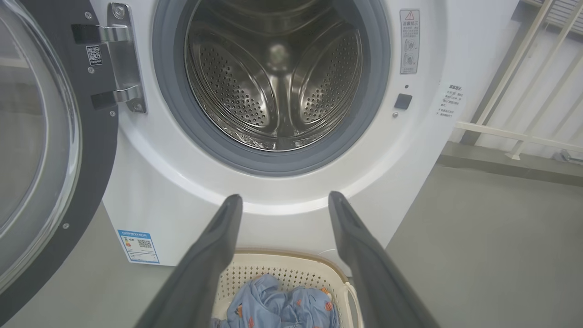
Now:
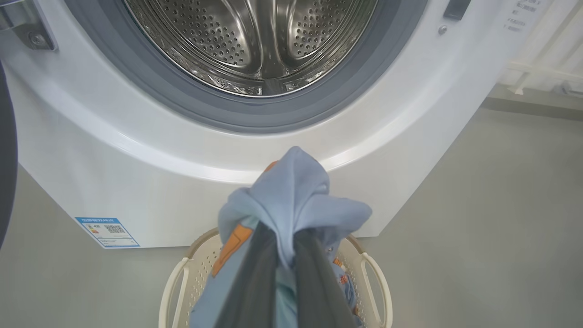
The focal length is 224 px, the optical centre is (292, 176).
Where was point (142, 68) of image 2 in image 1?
[197, 128]
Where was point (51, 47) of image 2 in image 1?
[144, 111]
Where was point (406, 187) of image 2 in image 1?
[386, 230]
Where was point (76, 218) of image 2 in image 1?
[118, 231]
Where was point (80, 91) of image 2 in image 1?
[154, 139]
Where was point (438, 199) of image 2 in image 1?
[430, 250]
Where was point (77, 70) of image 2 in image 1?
[156, 126]
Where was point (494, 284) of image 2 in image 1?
out of view
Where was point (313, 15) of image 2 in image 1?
[319, 94]
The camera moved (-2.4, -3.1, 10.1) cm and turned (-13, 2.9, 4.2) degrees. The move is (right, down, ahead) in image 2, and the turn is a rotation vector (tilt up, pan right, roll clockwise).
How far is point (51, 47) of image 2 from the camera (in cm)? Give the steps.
Same point in image 1: (144, 111)
Lens distortion: too large to triangulate
Depth by eye ≈ 19.3 cm
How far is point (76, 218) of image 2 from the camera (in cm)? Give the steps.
Same point in image 1: (118, 231)
Lens distortion: too large to triangulate
Depth by eye ≈ 35.0 cm
